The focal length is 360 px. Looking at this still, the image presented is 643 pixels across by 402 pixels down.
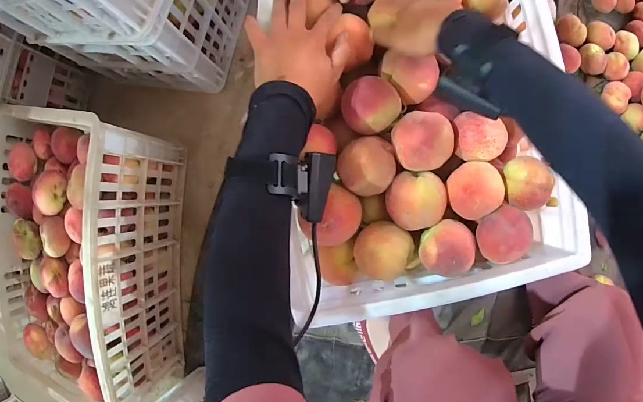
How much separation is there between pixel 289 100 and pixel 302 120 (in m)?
0.023

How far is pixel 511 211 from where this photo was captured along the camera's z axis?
14.75 inches

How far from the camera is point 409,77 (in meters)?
0.375

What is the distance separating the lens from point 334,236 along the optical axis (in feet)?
1.310

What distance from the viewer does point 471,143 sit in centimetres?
37.7

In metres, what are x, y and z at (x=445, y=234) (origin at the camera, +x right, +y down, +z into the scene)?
(0.138, 0.039, 0.384)

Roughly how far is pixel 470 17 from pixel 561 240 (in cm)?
30.4

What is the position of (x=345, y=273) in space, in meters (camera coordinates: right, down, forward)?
(0.027, 0.088, 0.434)

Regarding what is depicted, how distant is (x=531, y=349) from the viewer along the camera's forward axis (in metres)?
0.332

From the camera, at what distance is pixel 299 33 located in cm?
34.8

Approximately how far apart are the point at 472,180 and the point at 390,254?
0.405 feet

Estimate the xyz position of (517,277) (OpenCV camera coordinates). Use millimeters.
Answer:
(210, 90, 346)

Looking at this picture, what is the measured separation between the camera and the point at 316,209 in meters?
0.355

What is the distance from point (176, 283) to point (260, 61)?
0.538 metres

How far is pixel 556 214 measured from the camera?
15.38 inches

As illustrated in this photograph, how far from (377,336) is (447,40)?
51.6cm

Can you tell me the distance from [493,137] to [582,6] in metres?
0.577

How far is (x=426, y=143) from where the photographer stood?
368mm
